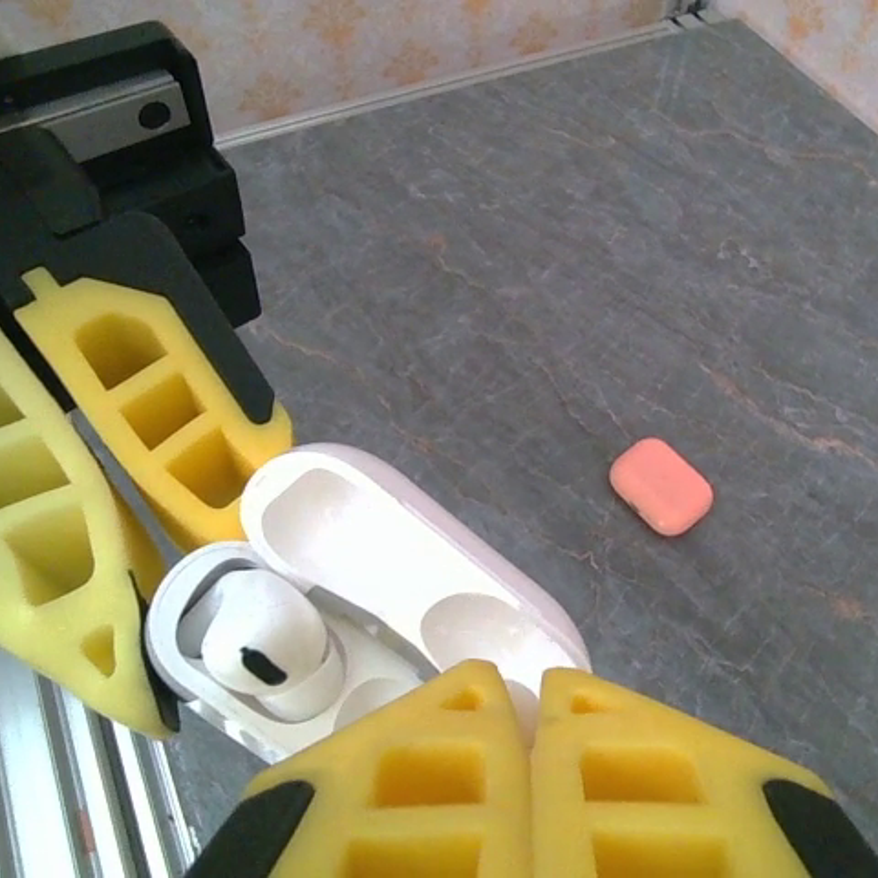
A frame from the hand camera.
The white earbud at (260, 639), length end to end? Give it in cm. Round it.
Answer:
about 2 centimetres
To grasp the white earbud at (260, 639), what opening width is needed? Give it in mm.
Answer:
about 15 millimetres
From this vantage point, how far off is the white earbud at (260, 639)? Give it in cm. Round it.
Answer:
about 9 centimetres
